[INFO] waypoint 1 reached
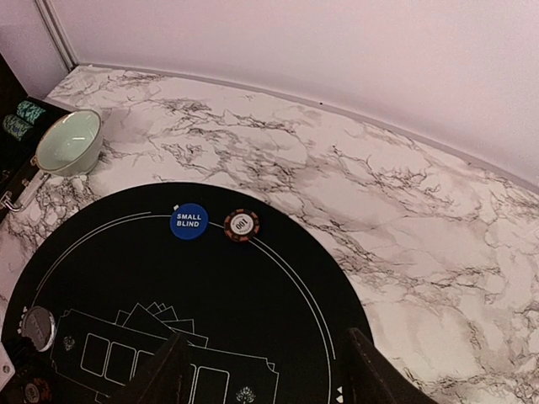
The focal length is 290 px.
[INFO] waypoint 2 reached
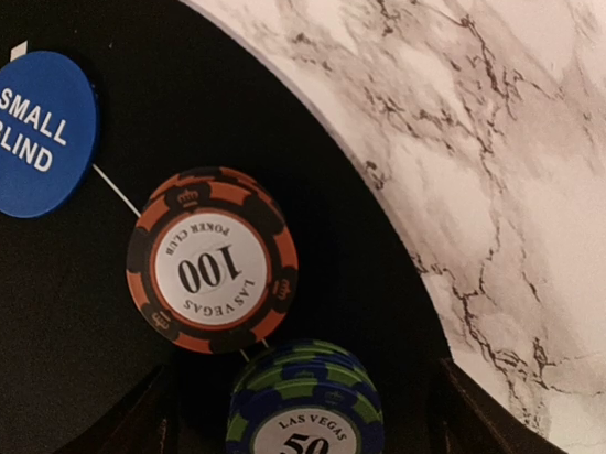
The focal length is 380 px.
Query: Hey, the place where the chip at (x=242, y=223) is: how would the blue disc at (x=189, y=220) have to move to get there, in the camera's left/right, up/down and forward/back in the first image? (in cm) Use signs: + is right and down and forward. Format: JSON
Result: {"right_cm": 6.5, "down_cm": 0.1, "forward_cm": -1.5}
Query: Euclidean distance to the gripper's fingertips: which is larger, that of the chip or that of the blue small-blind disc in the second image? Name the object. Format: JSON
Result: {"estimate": "blue small-blind disc"}
